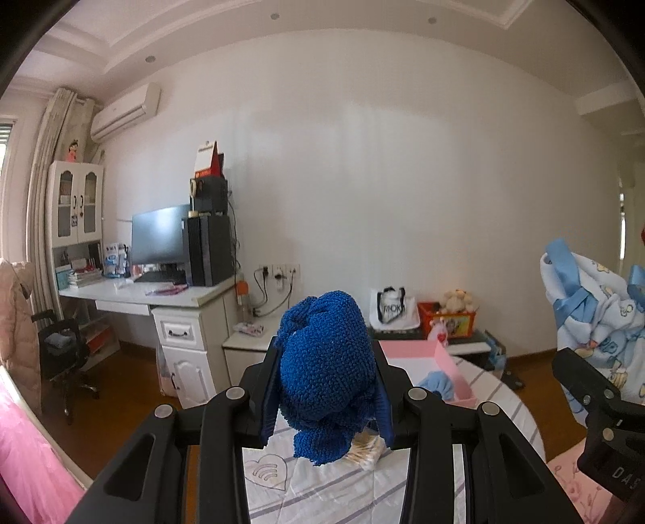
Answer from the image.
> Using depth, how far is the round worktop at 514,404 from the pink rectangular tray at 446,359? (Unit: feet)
Approx. 0.7 feet.
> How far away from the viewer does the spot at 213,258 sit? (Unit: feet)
Approx. 4.4 feet.
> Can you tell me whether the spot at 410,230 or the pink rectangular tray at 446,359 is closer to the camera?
The pink rectangular tray at 446,359.
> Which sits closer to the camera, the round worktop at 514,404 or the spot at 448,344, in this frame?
The round worktop at 514,404.
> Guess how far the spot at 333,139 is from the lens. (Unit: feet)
Approx. 4.8 feet.
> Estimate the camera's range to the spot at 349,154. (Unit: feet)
Approx. 4.9 feet.
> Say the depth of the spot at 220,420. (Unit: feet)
Approx. 0.2 feet.
